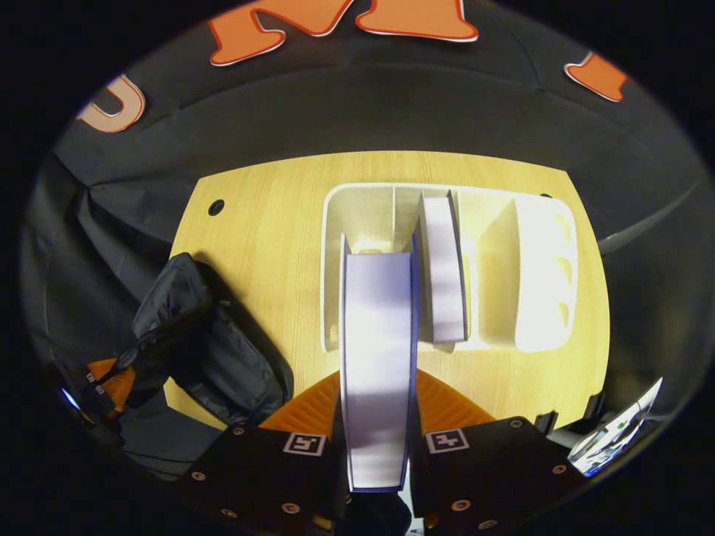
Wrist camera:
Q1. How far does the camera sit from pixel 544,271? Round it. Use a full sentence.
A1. Relative to the camera, pixel 544,271 sits at a depth of 25 cm.

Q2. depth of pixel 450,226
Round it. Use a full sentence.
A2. The camera is separated from pixel 450,226 by 21 cm.

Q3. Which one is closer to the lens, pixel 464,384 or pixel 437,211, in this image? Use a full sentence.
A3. Between pixel 464,384 and pixel 437,211, the lens is nearest to pixel 437,211.

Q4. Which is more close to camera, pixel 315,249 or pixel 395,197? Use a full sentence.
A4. When pixel 315,249 and pixel 395,197 are compared by distance to the camera, the closer is pixel 395,197.

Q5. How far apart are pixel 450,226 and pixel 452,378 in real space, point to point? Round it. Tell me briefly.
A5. Straight-line distance, pixel 450,226 to pixel 452,378: 31 cm.

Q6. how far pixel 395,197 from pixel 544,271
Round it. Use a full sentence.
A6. Measured point to point, pixel 395,197 and pixel 544,271 are 23 cm apart.

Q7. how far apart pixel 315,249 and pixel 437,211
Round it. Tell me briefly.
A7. Straight-line distance, pixel 315,249 to pixel 437,211: 30 cm.

